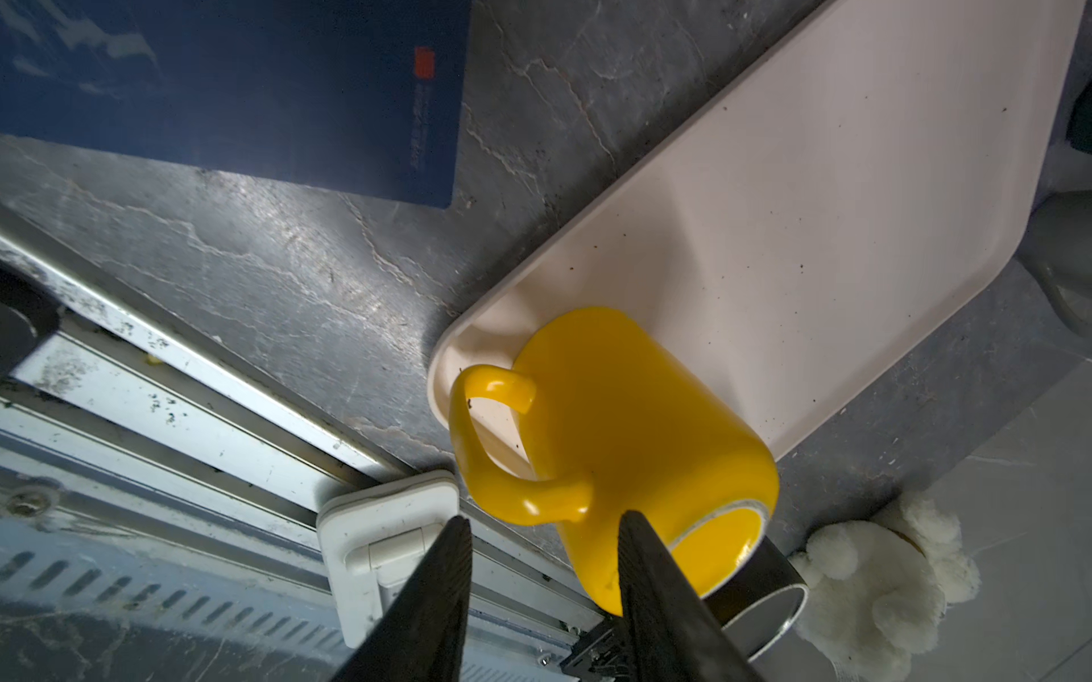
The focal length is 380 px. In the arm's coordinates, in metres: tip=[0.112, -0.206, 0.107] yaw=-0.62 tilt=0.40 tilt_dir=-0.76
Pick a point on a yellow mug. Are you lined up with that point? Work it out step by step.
Yellow mug: at (707, 493)
Spot straight below the gripper: (481, 384)
Offset right in the picture ≈ 0.052 m
Offset up in the picture ≈ -0.007 m
Picture right, in the arm's axes = (cos(yaw), sin(yaw)) = (cos(-0.62), sin(-0.62)) = (0.814, -0.581)
Picture up, in the arm's axes = (-sin(yaw), cos(yaw)) = (0.581, 0.814)
Move = offset right · picture right + offset up · picture up = 0.052 · (0.814, -0.581) + (-0.007) · (0.581, 0.814) = (0.038, -0.036) m
New position = tip + move = (0.112, -0.206) + (0.038, -0.036) = (0.150, -0.242) m
Distance to move = √(0.038² + (-0.036)²) = 0.052 m
Lined up (within 0.02 m)? 0.052 ≥ 0.02, so no
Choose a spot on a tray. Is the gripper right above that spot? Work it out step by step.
Tray: at (820, 216)
Spot straight below the gripper: (481, 384)
Offset right in the picture ≈ 0.208 m
Offset up in the picture ≈ 0.033 m
Picture right, in the arm's axes = (cos(yaw), sin(yaw)) = (cos(-0.62), sin(-0.62)) = (0.814, -0.581)
Picture up, in the arm's axes = (-sin(yaw), cos(yaw)) = (0.581, 0.814)
Move = offset right · picture right + offset up · picture up = 0.208 · (0.814, -0.581) + 0.033 · (0.581, 0.814) = (0.188, -0.094) m
New position = tip + move = (0.112, -0.206) + (0.188, -0.094) = (0.300, -0.300) m
Distance to move = √(0.188² + (-0.094)²) = 0.210 m
Lined up (within 0.02 m)? 0.210 ≥ 0.02, so no
